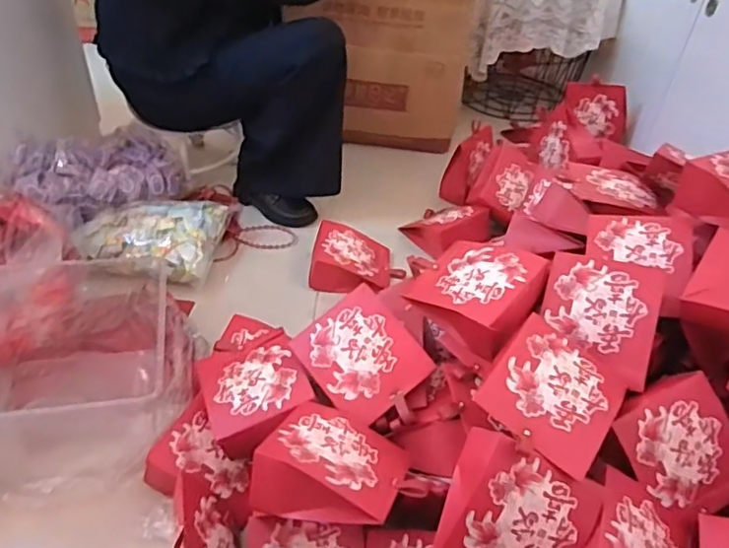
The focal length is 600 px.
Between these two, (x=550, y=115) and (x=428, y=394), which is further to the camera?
(x=550, y=115)

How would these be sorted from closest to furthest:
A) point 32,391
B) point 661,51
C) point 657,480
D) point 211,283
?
point 657,480
point 32,391
point 211,283
point 661,51

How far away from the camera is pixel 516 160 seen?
1.443 meters

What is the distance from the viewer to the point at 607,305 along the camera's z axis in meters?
0.829

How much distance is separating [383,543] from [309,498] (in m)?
0.144

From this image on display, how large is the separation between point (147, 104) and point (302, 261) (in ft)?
1.614

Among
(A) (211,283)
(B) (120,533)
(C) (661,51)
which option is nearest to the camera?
(B) (120,533)

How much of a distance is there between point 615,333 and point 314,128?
2.690ft

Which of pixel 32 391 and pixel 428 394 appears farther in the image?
pixel 32 391

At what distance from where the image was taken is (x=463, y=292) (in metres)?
0.865

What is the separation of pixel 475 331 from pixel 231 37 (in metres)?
0.951

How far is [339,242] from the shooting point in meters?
1.281

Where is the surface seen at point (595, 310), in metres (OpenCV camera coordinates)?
(0.324, 0.052, 0.834)

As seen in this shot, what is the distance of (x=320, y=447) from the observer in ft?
2.482

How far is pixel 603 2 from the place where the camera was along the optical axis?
167.6cm

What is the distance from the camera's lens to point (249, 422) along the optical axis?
853 millimetres

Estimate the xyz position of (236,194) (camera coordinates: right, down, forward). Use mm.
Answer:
(-324, -201, 1510)

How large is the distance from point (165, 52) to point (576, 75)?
1329 mm

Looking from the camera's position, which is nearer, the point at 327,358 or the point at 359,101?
the point at 327,358

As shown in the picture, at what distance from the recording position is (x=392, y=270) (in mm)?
1322

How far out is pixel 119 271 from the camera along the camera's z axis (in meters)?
1.167

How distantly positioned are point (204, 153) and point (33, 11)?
56.6cm

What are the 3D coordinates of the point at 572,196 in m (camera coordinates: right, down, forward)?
(0.384, -0.142, 1.096)
